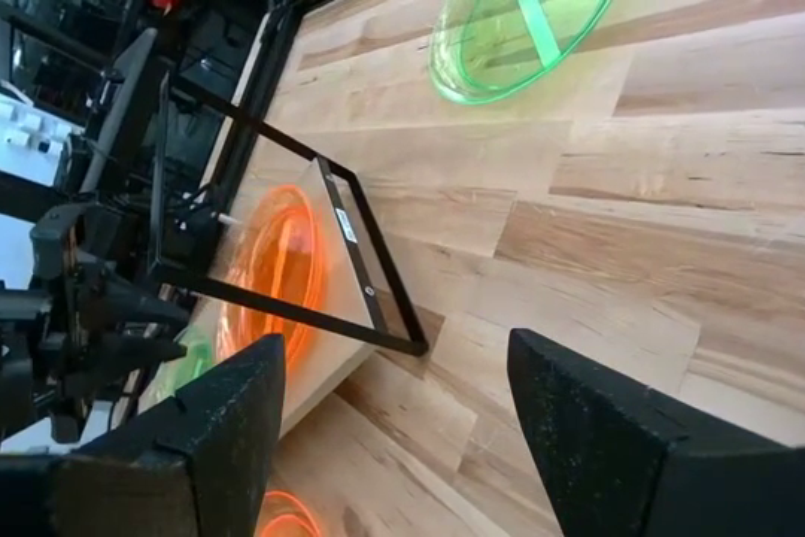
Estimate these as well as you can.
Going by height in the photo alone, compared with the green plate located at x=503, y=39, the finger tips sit lower.
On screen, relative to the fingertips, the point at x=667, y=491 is lower.
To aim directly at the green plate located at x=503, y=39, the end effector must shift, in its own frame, up.
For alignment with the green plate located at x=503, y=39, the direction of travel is right.
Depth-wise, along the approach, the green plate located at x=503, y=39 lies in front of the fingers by 288 millimeters.
